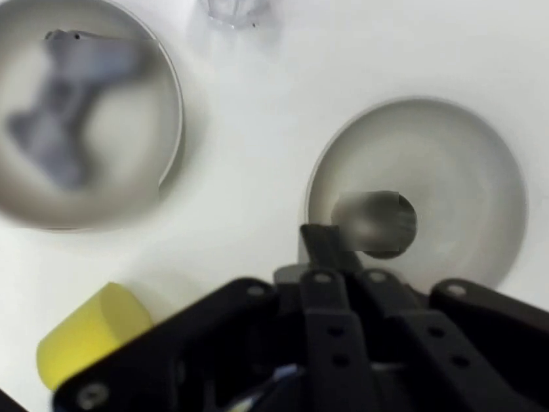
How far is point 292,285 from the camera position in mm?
134

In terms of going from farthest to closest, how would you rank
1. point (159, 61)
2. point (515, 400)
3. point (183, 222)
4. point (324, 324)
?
1. point (183, 222)
2. point (159, 61)
3. point (324, 324)
4. point (515, 400)

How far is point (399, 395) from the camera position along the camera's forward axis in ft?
0.299

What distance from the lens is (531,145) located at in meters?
0.538

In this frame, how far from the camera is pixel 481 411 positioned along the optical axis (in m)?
0.077

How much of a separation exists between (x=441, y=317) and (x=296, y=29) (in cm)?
44.1

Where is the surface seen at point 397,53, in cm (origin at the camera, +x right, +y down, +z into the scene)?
(12.7, -15.9, 51.1)

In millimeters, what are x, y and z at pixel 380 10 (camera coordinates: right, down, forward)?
(108, -201, 505)

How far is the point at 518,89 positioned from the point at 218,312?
52.1 centimetres

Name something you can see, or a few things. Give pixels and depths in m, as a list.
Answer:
- steel cup [401, 226]: 0.451 m

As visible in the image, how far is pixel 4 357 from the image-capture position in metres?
0.480

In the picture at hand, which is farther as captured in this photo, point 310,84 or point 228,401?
point 310,84

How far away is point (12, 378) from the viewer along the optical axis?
18.98 inches

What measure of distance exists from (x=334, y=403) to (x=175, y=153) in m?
0.396

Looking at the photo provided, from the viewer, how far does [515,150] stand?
0.535 metres

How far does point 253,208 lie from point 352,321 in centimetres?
40.2

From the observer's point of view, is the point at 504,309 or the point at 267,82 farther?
the point at 267,82

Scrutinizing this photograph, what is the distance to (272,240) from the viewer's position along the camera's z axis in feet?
1.665
